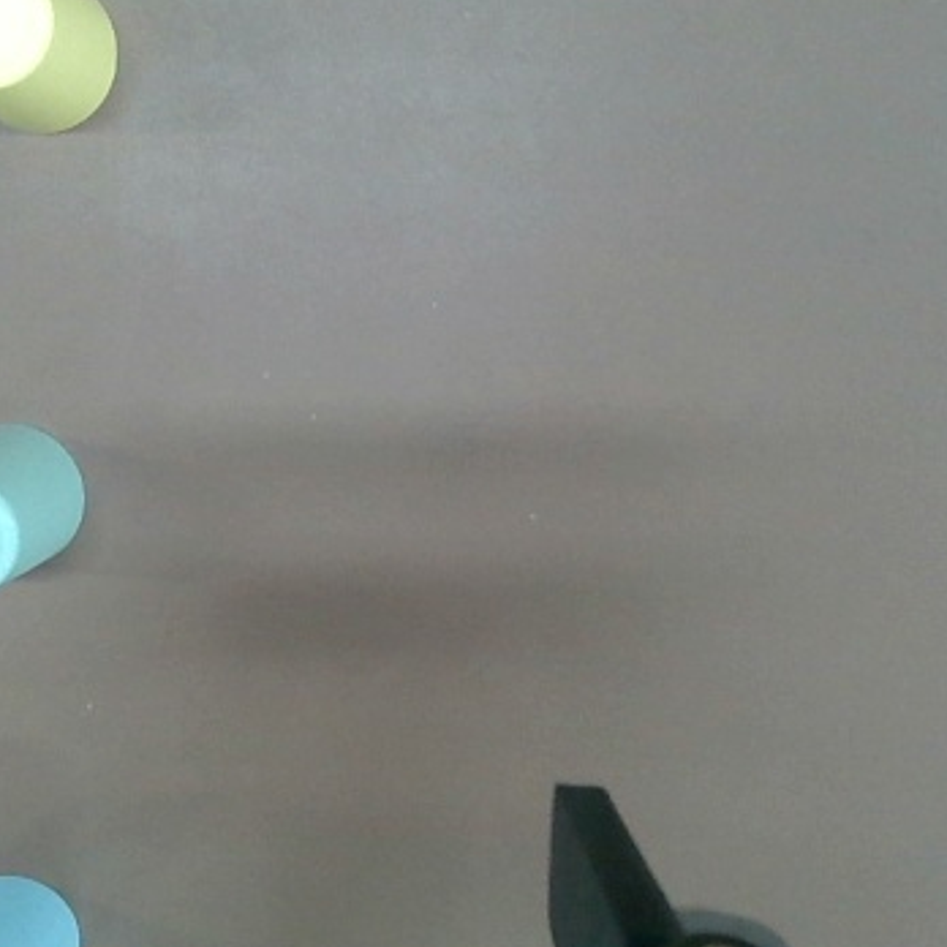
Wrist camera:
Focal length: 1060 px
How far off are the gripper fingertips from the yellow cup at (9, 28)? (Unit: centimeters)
36.5 cm
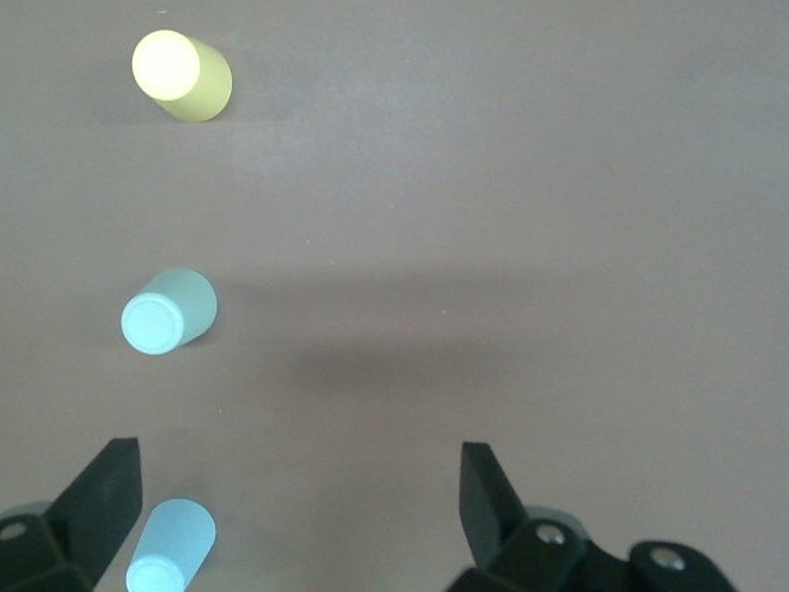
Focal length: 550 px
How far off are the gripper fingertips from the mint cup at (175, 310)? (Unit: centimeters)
34.1 cm
